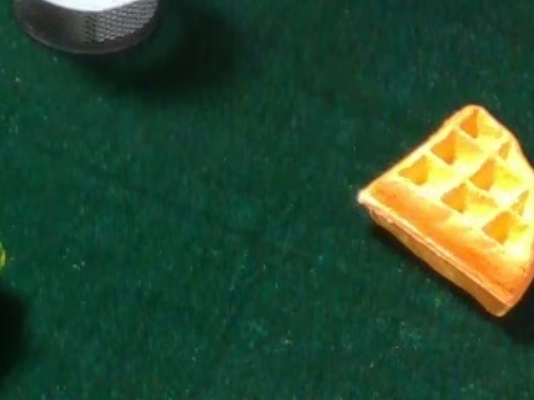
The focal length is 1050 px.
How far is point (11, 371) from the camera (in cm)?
42.6
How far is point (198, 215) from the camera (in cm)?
49.0
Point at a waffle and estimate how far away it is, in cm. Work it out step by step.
Position in the image: (460, 201)
Endpoints: (425, 260), (526, 160)
Span in pixels = sqrt((526 - 425)^2 + (260 - 160)^2) = 142 px
Actual span ≈ 6.8 cm
Distance = focal length * actual span / span in pixels = 1050 * 6.8 / 142 = 50.3 cm
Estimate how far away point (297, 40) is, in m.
0.58
